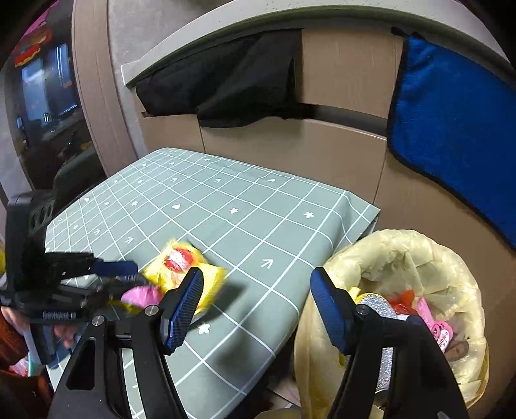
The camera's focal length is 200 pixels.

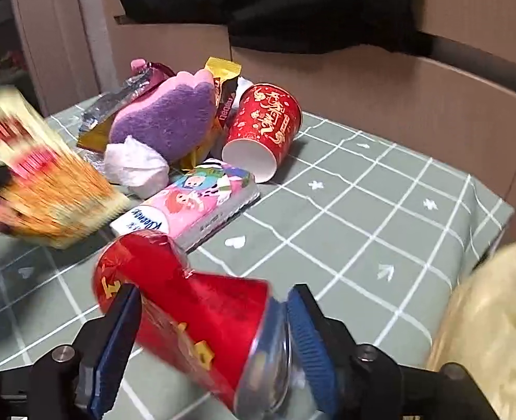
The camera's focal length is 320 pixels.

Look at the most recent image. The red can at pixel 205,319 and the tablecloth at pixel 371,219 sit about 7.1in from each other.
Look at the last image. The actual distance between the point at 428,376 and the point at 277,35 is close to 16.1in.
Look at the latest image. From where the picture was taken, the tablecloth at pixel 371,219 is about 9.9in away.
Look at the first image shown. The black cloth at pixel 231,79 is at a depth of 11.6in.
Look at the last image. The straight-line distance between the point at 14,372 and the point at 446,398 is 4.5in.
